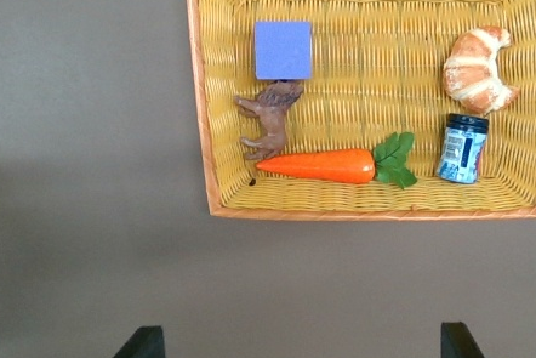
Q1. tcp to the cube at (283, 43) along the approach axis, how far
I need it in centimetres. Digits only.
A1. 36.4

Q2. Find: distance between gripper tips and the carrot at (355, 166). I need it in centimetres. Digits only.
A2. 40.5

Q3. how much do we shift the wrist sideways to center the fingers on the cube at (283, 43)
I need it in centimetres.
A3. left: 4.3

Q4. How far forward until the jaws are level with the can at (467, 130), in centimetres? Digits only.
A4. 38.8

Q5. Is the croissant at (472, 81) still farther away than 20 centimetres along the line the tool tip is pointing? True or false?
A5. true

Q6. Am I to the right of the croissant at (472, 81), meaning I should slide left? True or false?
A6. false

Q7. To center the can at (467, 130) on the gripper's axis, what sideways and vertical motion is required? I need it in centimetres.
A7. right: 16.7 and up: 4.9

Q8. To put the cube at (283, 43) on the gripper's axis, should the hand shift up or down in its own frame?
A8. up

